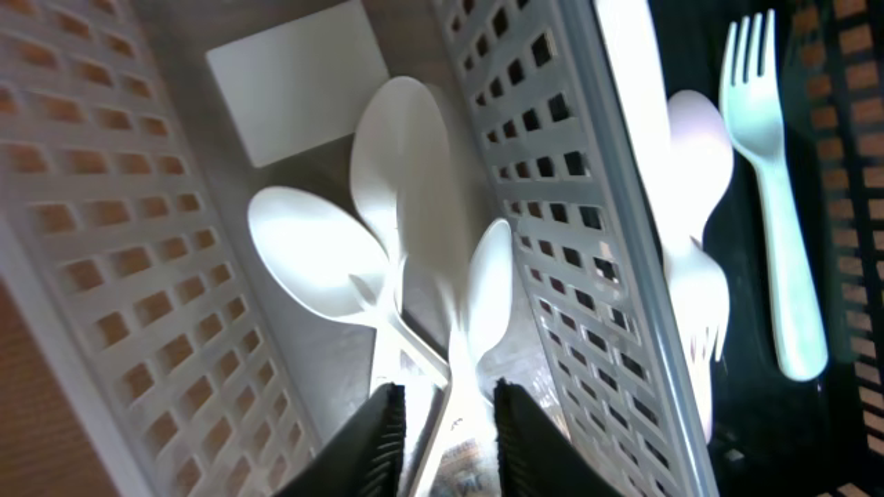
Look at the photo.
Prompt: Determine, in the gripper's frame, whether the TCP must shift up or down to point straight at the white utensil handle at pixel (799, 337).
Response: down

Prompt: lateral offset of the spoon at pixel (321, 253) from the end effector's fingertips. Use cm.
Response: 4.6 to the left

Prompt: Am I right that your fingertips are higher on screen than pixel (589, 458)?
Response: yes

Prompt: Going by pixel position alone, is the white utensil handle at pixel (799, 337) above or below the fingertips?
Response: above

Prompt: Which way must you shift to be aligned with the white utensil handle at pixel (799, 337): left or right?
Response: right

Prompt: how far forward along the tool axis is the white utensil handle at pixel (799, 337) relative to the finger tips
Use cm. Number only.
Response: 8.7

